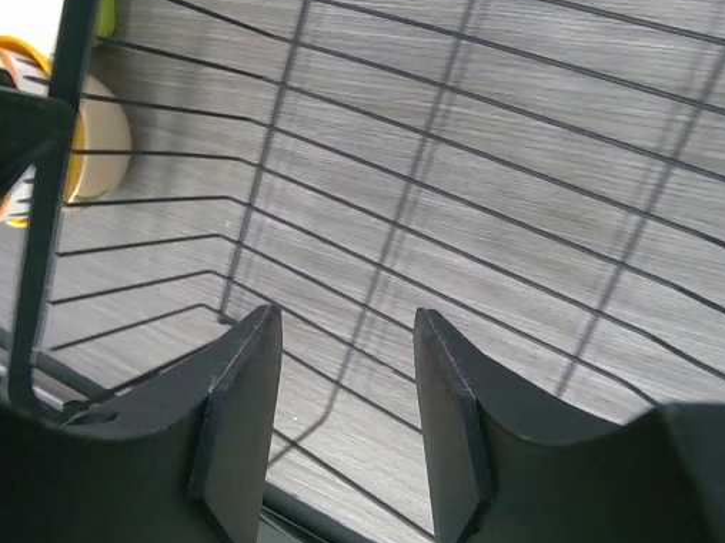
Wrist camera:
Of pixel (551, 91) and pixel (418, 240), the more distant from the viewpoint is pixel (418, 240).
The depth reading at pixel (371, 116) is 332 millimetres.
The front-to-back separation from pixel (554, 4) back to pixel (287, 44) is 71 millimetres.
